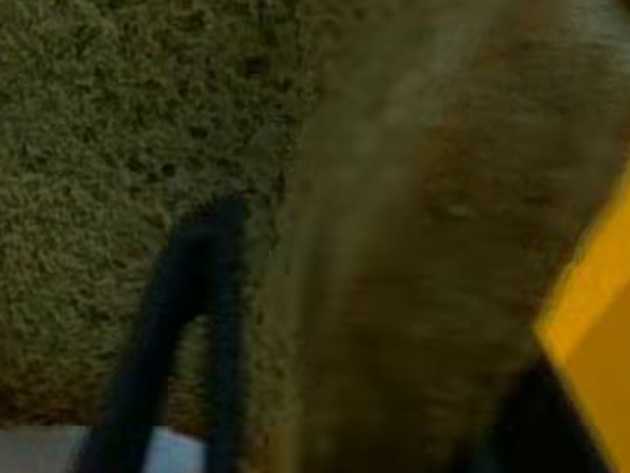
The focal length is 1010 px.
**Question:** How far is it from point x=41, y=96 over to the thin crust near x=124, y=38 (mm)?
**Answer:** 14mm

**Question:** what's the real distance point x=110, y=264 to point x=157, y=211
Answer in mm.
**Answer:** 11mm

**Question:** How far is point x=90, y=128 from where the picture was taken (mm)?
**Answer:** 140mm

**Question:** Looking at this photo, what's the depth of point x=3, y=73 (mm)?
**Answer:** 139mm

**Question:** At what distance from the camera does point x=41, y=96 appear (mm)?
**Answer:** 139mm

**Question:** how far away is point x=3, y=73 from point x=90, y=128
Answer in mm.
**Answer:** 14mm

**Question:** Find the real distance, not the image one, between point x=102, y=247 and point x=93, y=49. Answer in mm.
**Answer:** 28mm

